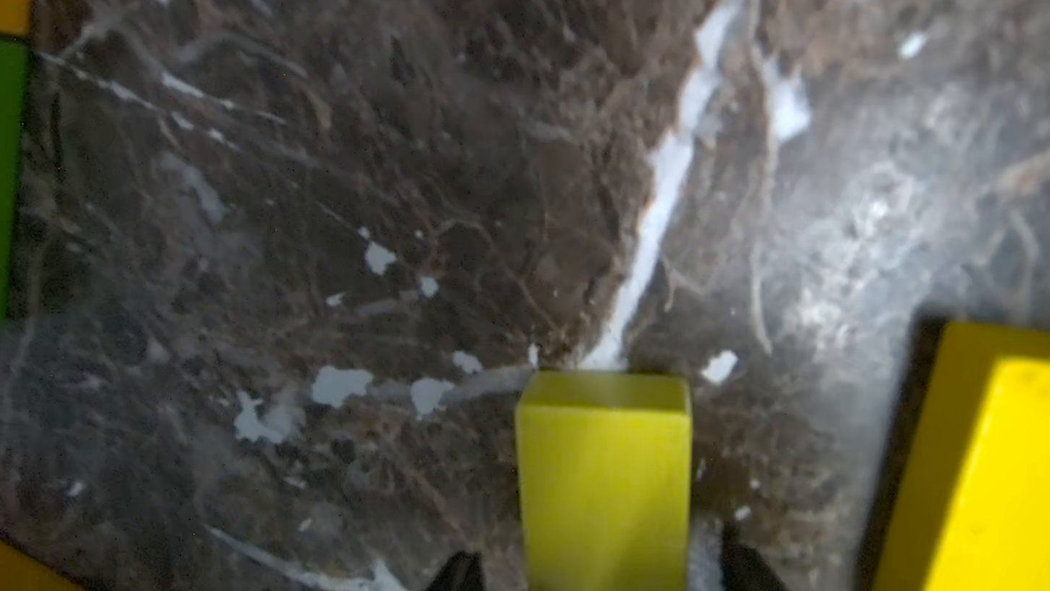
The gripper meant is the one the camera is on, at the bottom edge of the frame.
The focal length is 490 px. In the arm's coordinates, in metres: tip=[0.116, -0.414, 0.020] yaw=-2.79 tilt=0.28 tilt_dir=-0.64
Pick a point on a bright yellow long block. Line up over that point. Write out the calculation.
Bright yellow long block: pixel (1027, 534)
Where the gripper would land: (596, 570)
Gap right in the image ~ 0.066 m
Gap up in the image ~ 0.023 m
Image right, in the arm's axes = (cos(yaw), sin(yaw)) = (cos(-2.79), sin(-2.79)) = (-0.939, -0.344)
Image up, in the arm's axes = (-sin(yaw), cos(yaw)) = (0.344, -0.939)
Move = gap right * image right + gap up * image up = 0.066 * (-0.939, -0.344) + 0.023 * (0.344, -0.939) = (-0.054, -0.044) m
New position = tip + move = (0.116, -0.414) + (-0.054, -0.044) = (0.062, -0.458) m
Distance to move = sqrt((-0.054)**2 + (-0.044)**2) = 0.070 m
Lined up before the move (within 0.02 m)? 0.070 >= 0.02, so no
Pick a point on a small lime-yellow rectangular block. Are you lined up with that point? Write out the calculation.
Small lime-yellow rectangular block: pixel (601, 460)
Where the gripper would land: (596, 570)
Gap right in the image ~ 0.002 m
Gap up in the image ~ 0.029 m
Image right, in the arm's axes = (cos(yaw), sin(yaw)) = (cos(-2.79), sin(-2.79)) = (-0.939, -0.344)
Image up, in the arm's axes = (-sin(yaw), cos(yaw)) = (0.344, -0.939)
Move = gap right * image right + gap up * image up = 0.002 * (-0.939, -0.344) + 0.029 * (0.344, -0.939) = (0.008, -0.028) m
New position = tip + move = (0.116, -0.414) + (0.008, -0.028) = (0.124, -0.442) m
Distance to move = sqrt(0.008**2 + (-0.028)**2) = 0.029 m
Lined up (within 0.02 m)? 0.029 >= 0.02, so no
